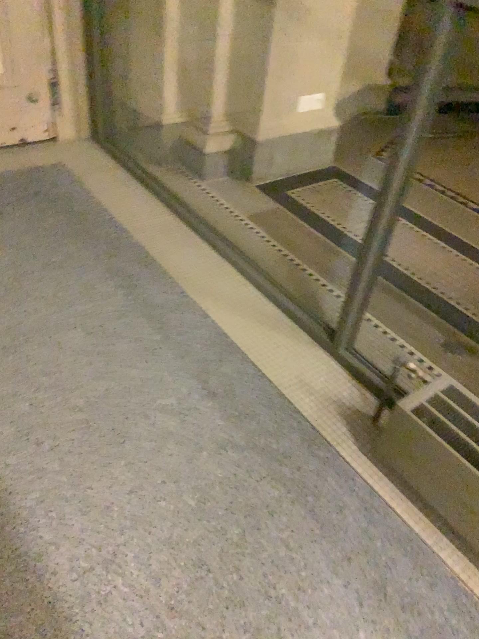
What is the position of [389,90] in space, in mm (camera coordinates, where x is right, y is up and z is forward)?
(1114, 1647, 3908)

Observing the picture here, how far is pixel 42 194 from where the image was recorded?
2.57m

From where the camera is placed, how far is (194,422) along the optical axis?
1613mm

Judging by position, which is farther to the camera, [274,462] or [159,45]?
[159,45]

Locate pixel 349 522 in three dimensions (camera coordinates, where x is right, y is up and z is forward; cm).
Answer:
(30, -56, 141)

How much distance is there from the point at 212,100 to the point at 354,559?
2265mm

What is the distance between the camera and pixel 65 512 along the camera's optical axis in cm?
135

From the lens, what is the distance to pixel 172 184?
2.74 metres

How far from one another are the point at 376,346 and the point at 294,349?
289 millimetres

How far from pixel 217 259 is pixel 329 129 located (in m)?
1.30

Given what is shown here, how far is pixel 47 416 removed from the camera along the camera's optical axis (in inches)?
61.6

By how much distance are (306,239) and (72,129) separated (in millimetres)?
1550

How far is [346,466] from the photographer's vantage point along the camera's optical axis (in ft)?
5.06

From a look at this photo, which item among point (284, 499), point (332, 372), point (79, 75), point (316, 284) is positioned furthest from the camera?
point (79, 75)

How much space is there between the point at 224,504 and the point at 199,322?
0.74 m

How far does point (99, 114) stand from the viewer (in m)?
3.10

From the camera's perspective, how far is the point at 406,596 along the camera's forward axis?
1.27m

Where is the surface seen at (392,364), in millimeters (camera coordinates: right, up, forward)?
(510, -172, 1761)

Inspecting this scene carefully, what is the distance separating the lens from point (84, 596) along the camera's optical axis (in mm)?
1201

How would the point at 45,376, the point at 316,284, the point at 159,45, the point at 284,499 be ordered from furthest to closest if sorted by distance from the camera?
the point at 159,45 → the point at 316,284 → the point at 45,376 → the point at 284,499

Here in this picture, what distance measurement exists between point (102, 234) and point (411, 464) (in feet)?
5.27

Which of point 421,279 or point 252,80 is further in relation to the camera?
point 252,80

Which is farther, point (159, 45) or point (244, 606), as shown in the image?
point (159, 45)
